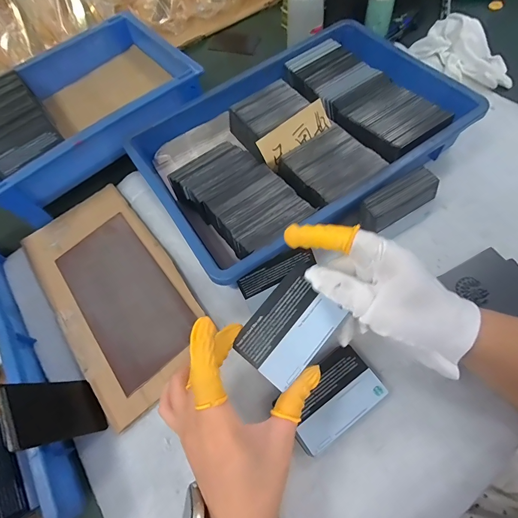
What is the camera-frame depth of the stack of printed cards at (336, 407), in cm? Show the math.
Opposite edges: (296, 436), (372, 370)
True span across the view: about 9.2 cm
Apparent span = sqrt((372 - 296)^2 + (436 - 370)^2) = 101 px
Focal length: about 320 px
Distance from the camera = focal length * true span / apparent span = 320 * 9.2 / 101 = 29.1 cm
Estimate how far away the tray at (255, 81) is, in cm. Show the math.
Opposite edges: (199, 263), (474, 92)
True span across the view: about 40.5 cm
Apparent span = sqrt((474 - 199)^2 + (263 - 92)^2) = 324 px
Distance from the camera = focal length * true span / apparent span = 320 * 40.5 / 324 = 40.0 cm
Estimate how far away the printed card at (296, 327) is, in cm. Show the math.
Opposite edges: (306, 266), (234, 349)
True span across the view: about 8.3 cm
Apparent span = sqrt((306 - 234)^2 + (349 - 266)^2) = 110 px
Distance from the camera = focal length * true span / apparent span = 320 * 8.3 / 110 = 24.1 cm
